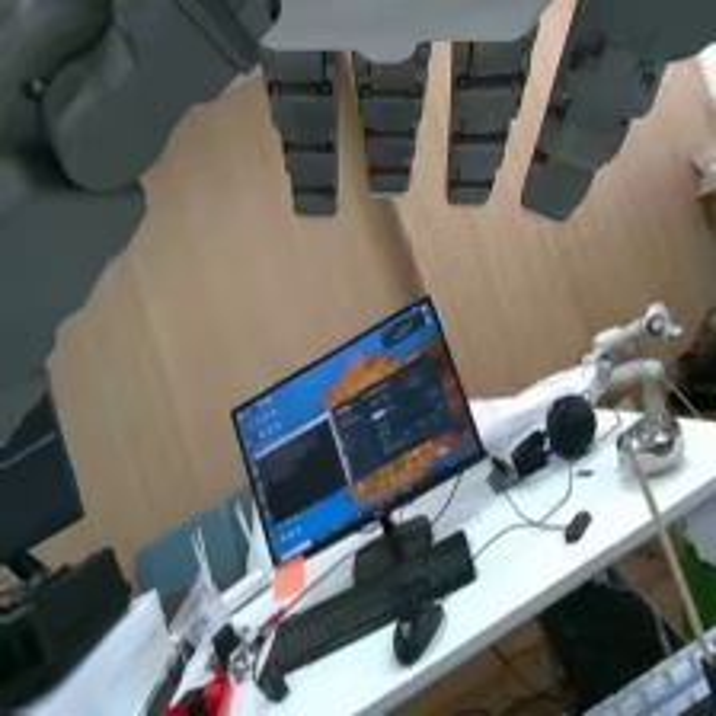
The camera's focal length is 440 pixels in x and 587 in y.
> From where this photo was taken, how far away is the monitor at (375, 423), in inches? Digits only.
41.9
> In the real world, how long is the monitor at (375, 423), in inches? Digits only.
21.0
